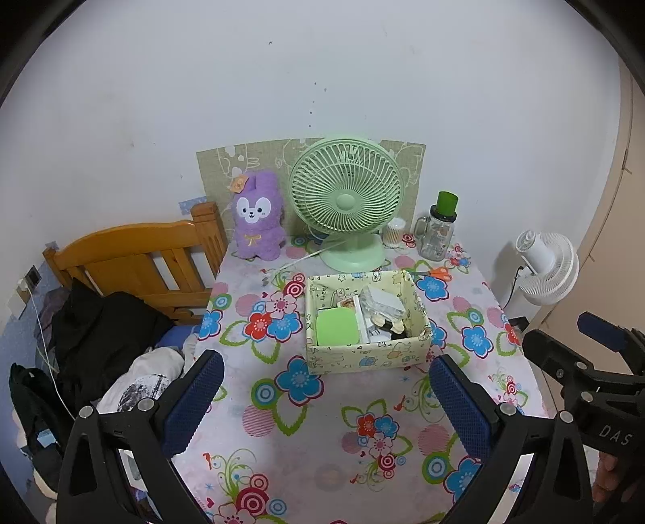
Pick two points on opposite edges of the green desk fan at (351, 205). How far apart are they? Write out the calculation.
True span: about 21.0 cm
Edge pixels: (288, 188), (392, 217)
Span in pixels = sqrt((392 - 288)^2 + (217 - 188)^2) = 108 px
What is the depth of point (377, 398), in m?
0.378
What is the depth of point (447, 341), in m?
0.452
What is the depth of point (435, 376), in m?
0.101
